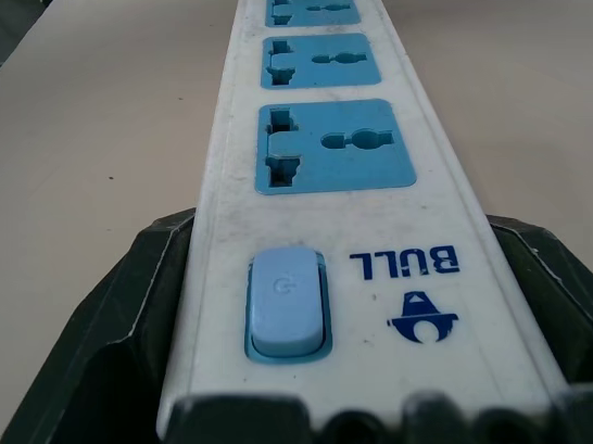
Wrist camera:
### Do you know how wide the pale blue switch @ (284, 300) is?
Maybe 1 cm.

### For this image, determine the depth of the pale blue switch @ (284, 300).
Somewhere near 6 cm.

